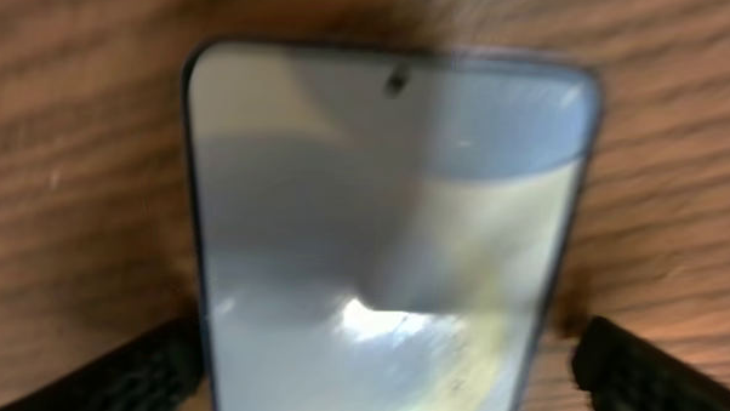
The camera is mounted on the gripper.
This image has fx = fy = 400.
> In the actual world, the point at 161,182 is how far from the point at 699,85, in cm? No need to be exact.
11 centimeters.
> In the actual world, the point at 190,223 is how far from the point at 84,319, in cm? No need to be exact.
4 centimeters.
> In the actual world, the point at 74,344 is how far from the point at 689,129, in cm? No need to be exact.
15 centimeters.
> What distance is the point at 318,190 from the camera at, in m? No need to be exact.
0.08 meters.
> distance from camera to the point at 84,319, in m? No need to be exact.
0.10 meters.
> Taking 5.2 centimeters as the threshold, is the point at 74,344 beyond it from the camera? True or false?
True.
